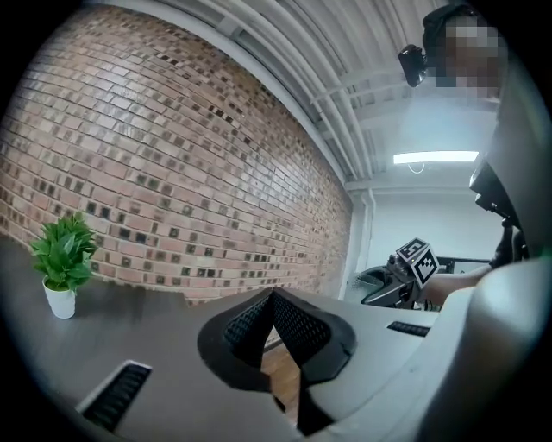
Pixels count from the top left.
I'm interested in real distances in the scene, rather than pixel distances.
spatial distance pixel column 290, row 296 to pixel column 297, row 179	118.0 cm.
distance from camera to pixel column 290, row 296	9.0 cm.
sensor-to-pixel column 187, row 206 distance	55.7 cm.
pixel column 297, row 179 camera depth	116.9 cm.
